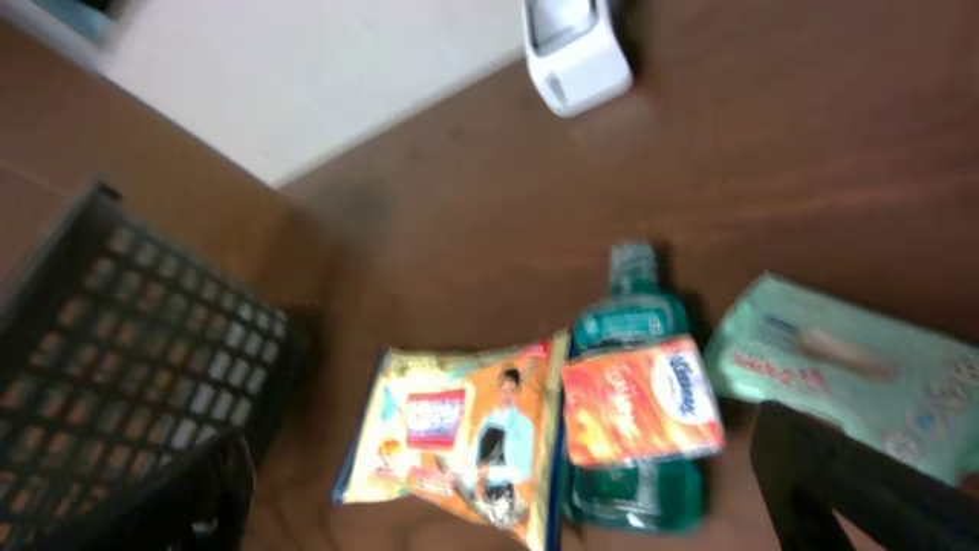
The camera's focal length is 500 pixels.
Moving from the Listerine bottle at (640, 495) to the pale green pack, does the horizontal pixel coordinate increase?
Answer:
yes
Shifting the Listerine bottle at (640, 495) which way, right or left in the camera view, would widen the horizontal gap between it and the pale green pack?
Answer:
left
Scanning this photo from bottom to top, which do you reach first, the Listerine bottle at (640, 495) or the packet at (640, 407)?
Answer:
the Listerine bottle
